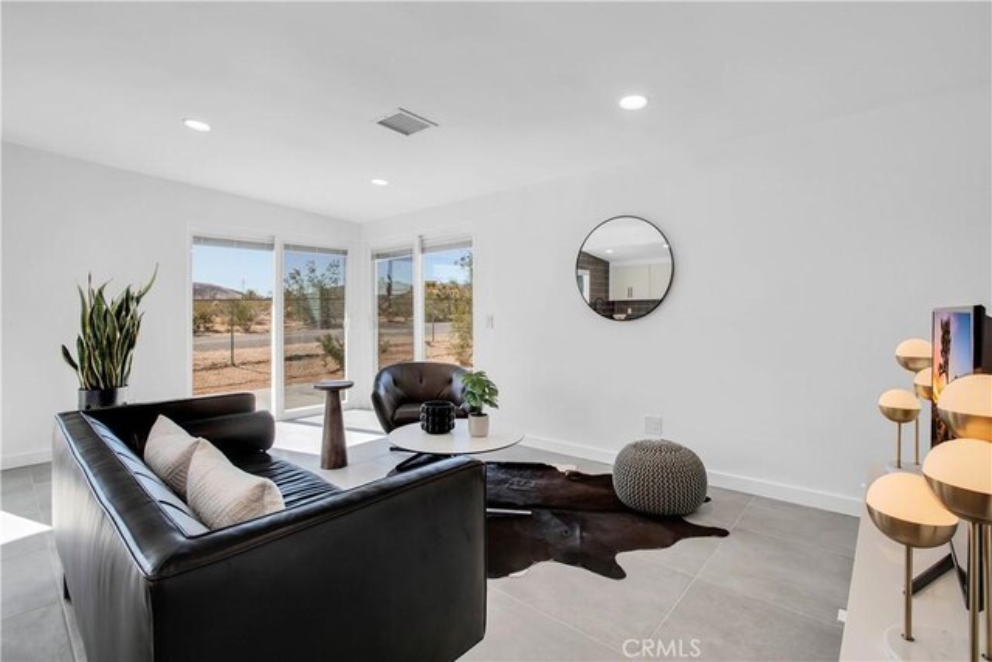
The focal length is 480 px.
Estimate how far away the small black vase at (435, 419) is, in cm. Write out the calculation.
Edge pixels: (419, 417), (455, 417)
True size ≈ 22.8 cm
Size in pixels = 455 - 419 = 36 px
Depth = focal length * true size / size in pixels = 480 * 22.8 / 36 = 304.0 cm
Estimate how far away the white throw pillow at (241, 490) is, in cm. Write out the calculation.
Edge pixels: (192, 452), (283, 509)
True size ≈ 27.1 cm
Size in pixels = sqrt((283 - 192)^2 + (509 - 452)^2) = 107 px
Depth = focal length * true size / size in pixels = 480 * 27.1 / 107 = 121.6 cm
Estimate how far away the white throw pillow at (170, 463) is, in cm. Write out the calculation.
Edge pixels: (160, 414), (184, 501)
True size ≈ 30.3 cm
Size in pixels = sqrt((184 - 160)^2 + (501 - 414)^2) = 90 px
Depth = focal length * true size / size in pixels = 480 * 30.3 / 90 = 161.6 cm
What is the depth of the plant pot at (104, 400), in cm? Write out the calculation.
Edge pixels: (77, 399), (124, 399)
True size ≈ 32.5 cm
Size in pixels = 124 - 77 = 47 px
Depth = focal length * true size / size in pixels = 480 * 32.5 / 47 = 331.9 cm
